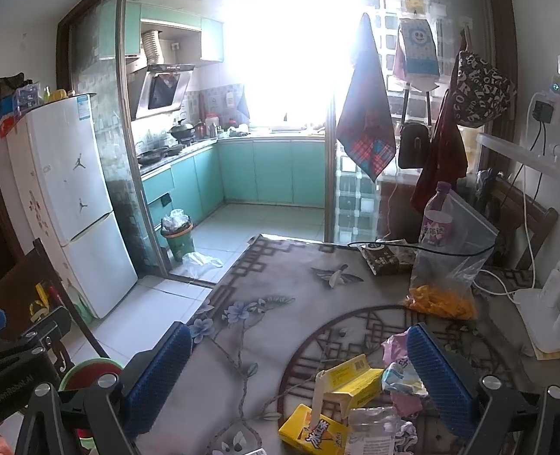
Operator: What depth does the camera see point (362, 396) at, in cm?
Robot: 29.2 cm
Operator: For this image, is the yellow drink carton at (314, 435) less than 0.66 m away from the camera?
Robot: yes
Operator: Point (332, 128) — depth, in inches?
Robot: 41.6 in
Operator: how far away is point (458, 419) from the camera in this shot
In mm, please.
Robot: 53 mm
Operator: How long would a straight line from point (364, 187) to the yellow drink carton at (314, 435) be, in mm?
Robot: 1058 mm
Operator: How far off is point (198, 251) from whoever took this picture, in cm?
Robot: 220.4 cm
